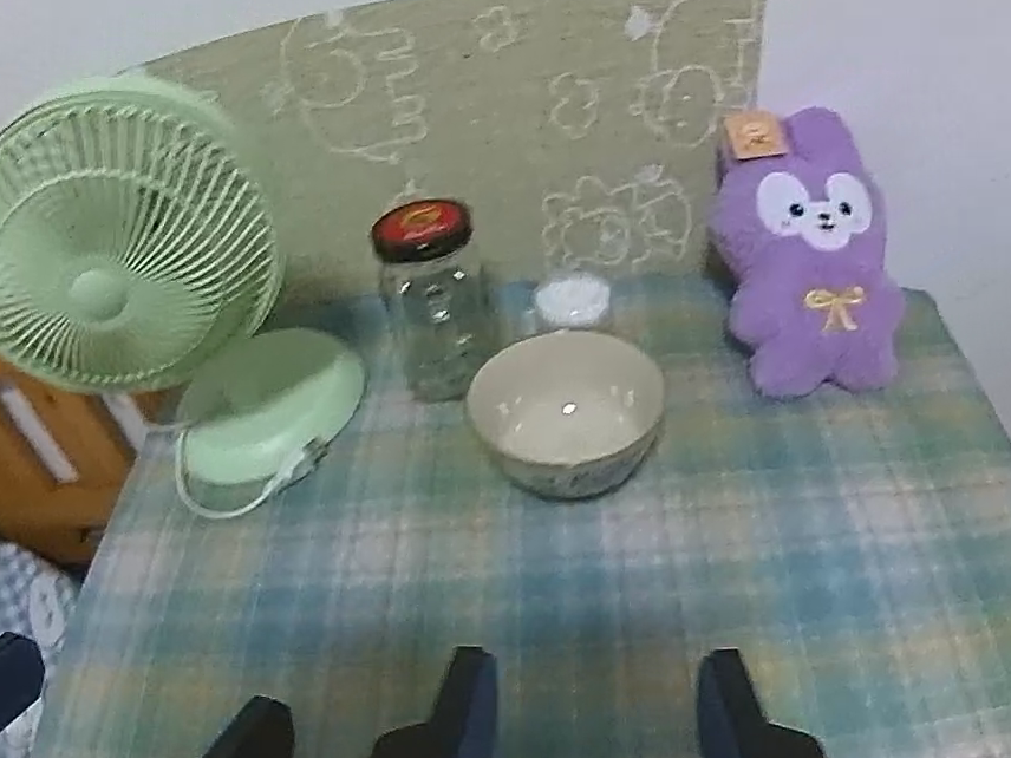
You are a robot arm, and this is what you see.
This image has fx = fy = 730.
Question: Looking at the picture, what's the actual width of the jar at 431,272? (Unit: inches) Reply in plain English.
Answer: To grasp the jar at 431,272, the gripper must open about 3 inches.

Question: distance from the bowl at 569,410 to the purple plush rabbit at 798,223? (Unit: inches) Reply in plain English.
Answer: Taking depth into account, the bowl at 569,410 and the purple plush rabbit at 798,223 are 8 inches apart.

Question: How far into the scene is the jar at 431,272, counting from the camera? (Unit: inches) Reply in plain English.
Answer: From where the picture was taken, the jar at 431,272 is about 18 inches away.

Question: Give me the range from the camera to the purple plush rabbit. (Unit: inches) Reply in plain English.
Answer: The estimated depth of the purple plush rabbit from the camera is 19 inches.

